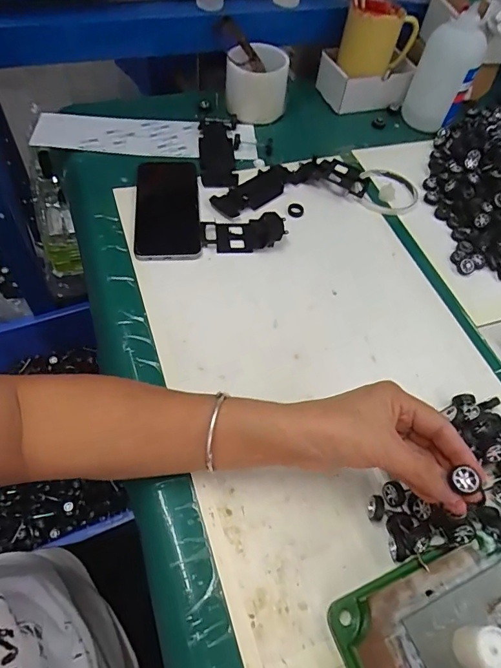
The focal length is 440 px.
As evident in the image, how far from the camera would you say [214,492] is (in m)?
0.360

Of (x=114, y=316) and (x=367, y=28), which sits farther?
(x=367, y=28)

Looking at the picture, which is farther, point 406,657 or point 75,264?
point 75,264

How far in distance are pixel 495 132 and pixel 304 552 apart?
0.600m

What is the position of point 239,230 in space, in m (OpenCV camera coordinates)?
(-0.013, -0.122, 0.521)

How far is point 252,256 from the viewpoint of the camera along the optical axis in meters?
0.502

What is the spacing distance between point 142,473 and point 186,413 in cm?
6.1

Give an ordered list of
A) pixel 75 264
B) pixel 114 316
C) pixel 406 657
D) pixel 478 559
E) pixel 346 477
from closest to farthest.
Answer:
pixel 406 657
pixel 478 559
pixel 346 477
pixel 114 316
pixel 75 264

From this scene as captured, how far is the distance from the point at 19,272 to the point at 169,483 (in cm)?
106.2

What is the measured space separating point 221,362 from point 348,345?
132mm

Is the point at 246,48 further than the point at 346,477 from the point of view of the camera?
Yes

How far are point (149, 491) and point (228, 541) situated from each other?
7.3cm

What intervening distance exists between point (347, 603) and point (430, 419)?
5.81 inches

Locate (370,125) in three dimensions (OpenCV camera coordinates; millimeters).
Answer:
(184, -320, 674)

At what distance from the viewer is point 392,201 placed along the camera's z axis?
0.576 metres

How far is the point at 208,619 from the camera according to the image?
0.312 metres

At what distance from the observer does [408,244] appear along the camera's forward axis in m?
0.535

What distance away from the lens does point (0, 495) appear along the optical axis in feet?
2.934

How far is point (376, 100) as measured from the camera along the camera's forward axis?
675 mm

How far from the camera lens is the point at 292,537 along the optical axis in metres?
0.346

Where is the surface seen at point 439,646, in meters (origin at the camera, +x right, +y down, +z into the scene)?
(0.121, 0.199, 0.280)

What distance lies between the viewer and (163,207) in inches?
27.35

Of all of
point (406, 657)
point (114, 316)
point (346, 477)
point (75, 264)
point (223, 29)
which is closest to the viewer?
point (406, 657)
